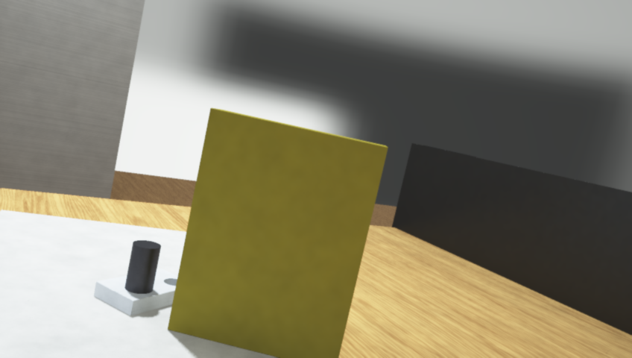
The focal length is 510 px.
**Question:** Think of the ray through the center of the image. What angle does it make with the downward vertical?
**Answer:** 84°

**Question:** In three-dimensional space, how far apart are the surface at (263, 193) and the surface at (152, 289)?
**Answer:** 18.8 cm

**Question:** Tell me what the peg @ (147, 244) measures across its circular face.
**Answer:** 3.1 cm

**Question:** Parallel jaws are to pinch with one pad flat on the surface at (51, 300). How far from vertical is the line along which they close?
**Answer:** 0°

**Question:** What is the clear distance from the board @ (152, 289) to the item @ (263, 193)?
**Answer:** 2.9 cm

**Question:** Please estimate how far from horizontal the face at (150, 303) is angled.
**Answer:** 90°

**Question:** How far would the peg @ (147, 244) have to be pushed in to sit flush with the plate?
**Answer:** 5.3 cm

